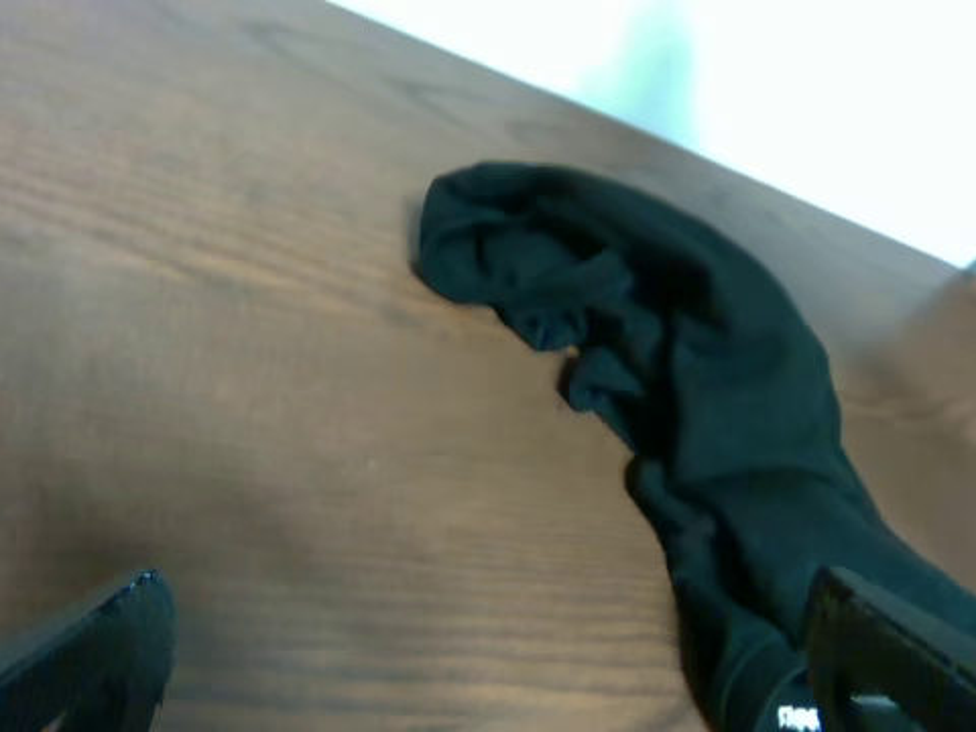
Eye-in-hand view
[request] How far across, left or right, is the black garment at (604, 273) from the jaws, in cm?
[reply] Right by 7 centimetres.
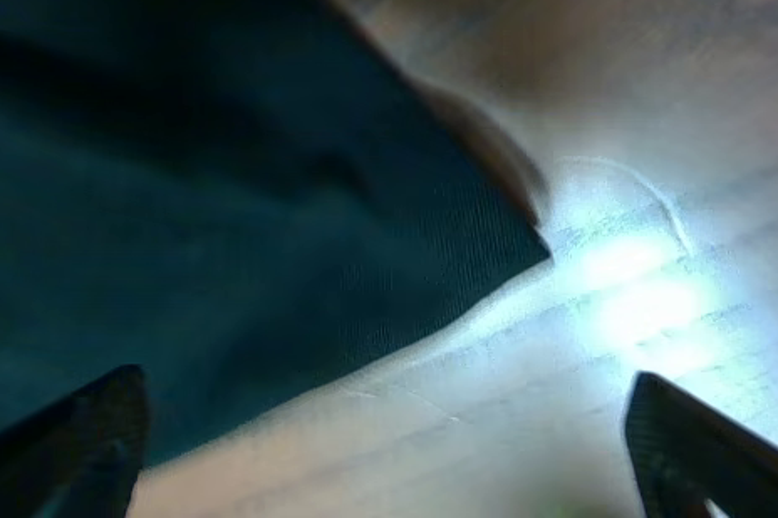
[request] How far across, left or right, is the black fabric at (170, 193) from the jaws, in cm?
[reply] Left by 5 centimetres.
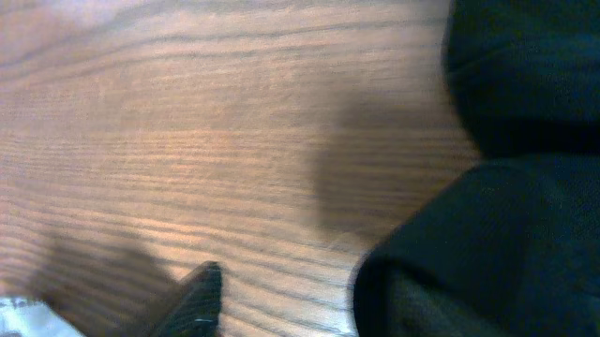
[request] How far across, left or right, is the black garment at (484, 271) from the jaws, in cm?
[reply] Right by 5 centimetres.
